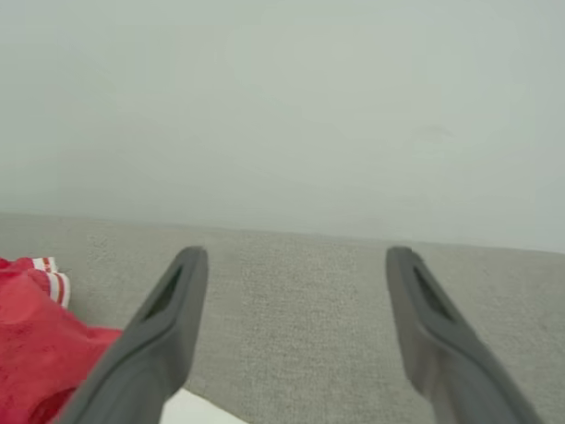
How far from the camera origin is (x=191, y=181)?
2.071ft

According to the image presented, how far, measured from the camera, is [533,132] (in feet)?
1.850

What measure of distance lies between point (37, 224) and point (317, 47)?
0.366 meters

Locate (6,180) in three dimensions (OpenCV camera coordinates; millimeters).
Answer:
(-401, -46, 657)

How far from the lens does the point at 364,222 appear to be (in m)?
0.634

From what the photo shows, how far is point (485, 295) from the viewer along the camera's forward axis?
36.4cm

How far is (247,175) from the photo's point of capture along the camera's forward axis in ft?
2.037

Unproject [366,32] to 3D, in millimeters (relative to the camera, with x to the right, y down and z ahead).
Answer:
(98, -210, 536)

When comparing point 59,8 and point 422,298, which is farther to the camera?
point 59,8

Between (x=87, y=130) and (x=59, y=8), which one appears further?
(x=87, y=130)

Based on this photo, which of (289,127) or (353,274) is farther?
(289,127)

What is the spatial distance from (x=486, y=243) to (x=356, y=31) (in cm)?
33.8

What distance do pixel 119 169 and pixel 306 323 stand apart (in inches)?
16.73

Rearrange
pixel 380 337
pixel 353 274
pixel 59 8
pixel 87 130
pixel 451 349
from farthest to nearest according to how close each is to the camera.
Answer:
pixel 87 130 > pixel 59 8 > pixel 353 274 > pixel 380 337 > pixel 451 349

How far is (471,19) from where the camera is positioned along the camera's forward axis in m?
0.520

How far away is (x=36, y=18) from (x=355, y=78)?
15.70 inches

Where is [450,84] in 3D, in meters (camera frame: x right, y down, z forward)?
(0.204, -0.155, 0.551)

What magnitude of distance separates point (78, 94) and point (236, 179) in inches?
9.13

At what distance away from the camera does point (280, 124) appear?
0.588 meters

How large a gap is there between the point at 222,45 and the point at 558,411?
1.636ft

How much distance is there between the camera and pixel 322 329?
30.7cm

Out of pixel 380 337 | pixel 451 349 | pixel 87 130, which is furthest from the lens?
pixel 87 130

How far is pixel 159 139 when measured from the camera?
2.005 ft
